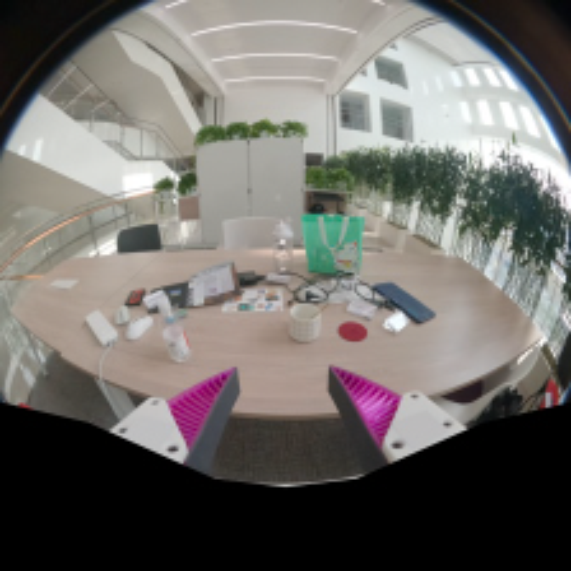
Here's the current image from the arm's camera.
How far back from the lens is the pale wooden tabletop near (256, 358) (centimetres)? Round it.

54 centimetres

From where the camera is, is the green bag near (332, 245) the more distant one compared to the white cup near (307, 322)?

yes

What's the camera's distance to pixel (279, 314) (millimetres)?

716 millimetres

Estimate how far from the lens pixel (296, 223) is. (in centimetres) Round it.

319 centimetres

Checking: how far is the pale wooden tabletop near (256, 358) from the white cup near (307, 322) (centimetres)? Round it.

16 centimetres

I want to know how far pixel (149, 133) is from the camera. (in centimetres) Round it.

396 centimetres

